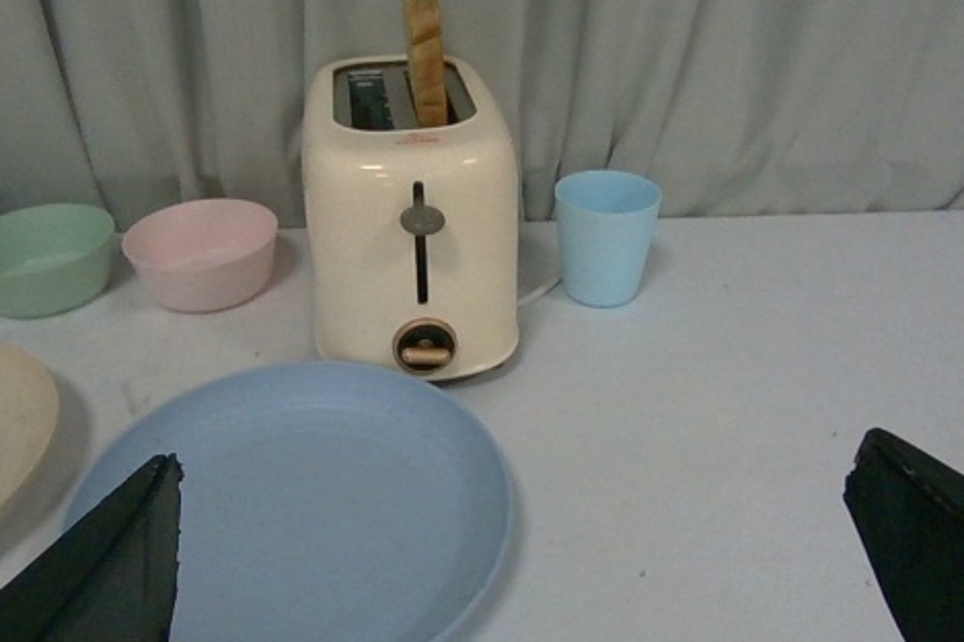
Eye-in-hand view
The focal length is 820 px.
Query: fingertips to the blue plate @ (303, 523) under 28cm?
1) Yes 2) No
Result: 2
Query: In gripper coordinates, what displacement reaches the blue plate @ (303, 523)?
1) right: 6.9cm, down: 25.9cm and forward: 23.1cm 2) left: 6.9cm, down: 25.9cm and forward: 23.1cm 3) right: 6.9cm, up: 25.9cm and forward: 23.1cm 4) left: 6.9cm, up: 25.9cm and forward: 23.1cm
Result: 2
